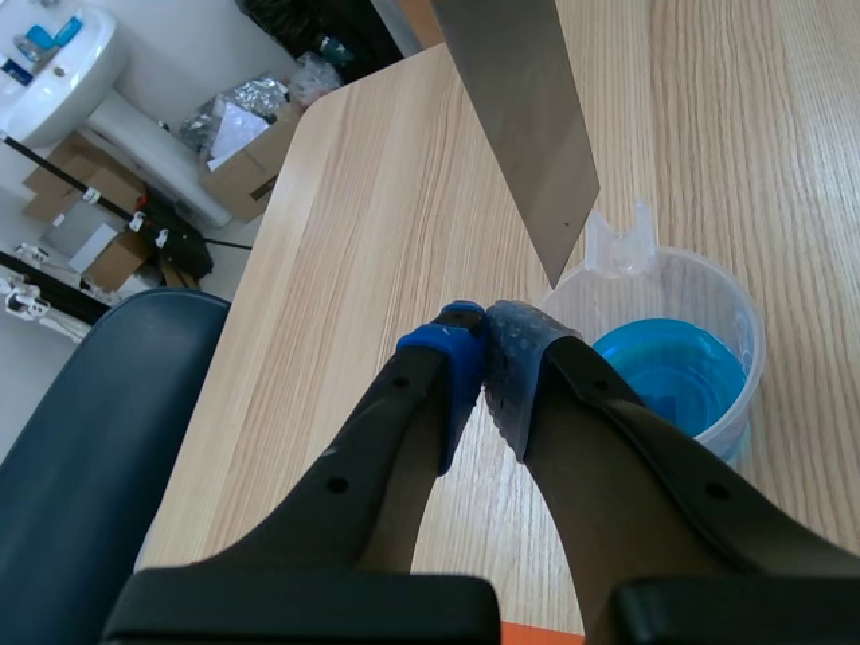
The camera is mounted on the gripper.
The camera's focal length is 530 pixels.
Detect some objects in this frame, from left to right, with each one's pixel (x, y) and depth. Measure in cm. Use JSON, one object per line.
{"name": "white sink", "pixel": [77, 81], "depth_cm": 168.5}
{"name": "dark blue chair", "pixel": [83, 483], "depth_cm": 47.7}
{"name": "cardboard box", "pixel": [83, 161], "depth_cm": 195.3}
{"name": "cardboard box", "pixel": [125, 253], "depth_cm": 192.4}
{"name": "cardboard box", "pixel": [243, 184], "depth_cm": 204.8}
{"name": "clear plastic bag", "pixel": [316, 77], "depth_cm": 204.8}
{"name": "clear plastic cup", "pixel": [622, 280], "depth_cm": 23.7}

